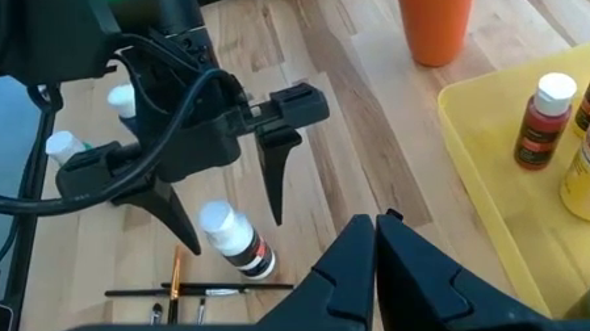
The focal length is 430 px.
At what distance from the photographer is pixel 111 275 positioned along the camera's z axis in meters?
0.437

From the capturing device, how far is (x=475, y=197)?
0.356m

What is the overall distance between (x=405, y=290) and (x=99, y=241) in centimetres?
45.4

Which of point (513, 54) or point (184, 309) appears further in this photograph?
point (513, 54)

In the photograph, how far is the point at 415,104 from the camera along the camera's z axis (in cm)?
45.3

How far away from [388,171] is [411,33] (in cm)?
15.5

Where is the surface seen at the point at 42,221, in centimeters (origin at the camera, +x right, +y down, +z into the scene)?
(-27.8, 6.2, 50.1)

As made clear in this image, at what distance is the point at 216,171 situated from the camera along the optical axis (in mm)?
474

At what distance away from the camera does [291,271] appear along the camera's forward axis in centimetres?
38.8

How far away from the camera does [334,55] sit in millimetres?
527

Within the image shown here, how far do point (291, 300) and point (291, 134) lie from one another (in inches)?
9.31

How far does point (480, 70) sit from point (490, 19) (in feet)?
0.291

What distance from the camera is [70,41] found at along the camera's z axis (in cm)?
19.7

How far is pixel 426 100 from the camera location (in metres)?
0.452

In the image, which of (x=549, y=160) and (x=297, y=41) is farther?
(x=297, y=41)

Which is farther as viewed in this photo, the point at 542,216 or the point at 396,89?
the point at 396,89

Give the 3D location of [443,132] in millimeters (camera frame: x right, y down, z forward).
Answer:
(140, -32, 389)

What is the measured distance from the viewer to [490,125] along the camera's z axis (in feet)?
1.347

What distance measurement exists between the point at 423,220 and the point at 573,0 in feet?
1.139

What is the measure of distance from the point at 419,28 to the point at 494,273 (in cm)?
25.2

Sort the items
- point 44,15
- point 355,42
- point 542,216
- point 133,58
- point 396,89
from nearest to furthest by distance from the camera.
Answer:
point 44,15 → point 133,58 → point 542,216 → point 396,89 → point 355,42

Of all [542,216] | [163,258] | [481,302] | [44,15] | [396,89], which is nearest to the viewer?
[481,302]

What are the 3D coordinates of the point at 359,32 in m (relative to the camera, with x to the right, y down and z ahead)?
(0.084, -0.172, 0.541)
